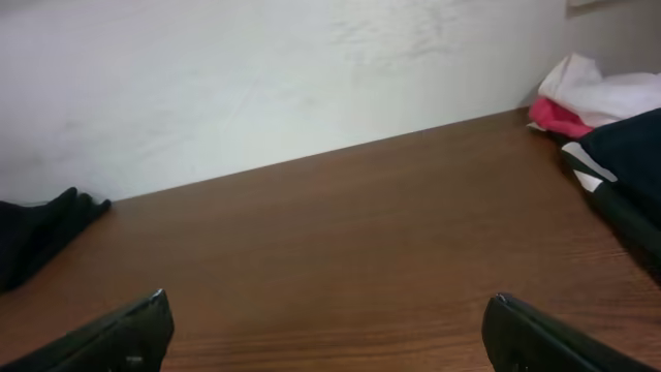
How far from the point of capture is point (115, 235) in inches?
22.74

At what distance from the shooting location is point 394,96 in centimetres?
58.2

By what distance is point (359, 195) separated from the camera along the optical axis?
47.5 centimetres

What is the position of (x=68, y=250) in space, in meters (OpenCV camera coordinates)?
(-0.449, 0.114, 0.575)

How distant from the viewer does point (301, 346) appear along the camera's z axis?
290 mm

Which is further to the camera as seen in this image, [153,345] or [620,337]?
[620,337]

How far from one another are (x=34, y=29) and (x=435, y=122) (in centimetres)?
69.7

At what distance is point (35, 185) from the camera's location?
2.321 feet

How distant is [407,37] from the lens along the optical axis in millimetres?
534

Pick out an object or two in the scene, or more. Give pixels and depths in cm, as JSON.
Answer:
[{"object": "navy garment", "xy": [625, 150], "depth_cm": 33.4}]

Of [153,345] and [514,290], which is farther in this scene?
[514,290]

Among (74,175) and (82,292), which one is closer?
(82,292)

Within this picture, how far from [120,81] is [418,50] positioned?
0.518 m

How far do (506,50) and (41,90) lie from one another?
0.812m

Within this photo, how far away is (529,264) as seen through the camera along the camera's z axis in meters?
0.299

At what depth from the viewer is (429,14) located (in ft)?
1.694

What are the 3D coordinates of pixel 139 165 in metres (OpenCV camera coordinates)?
(-0.379, -0.038, 0.673)

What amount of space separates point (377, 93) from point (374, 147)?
9.3cm
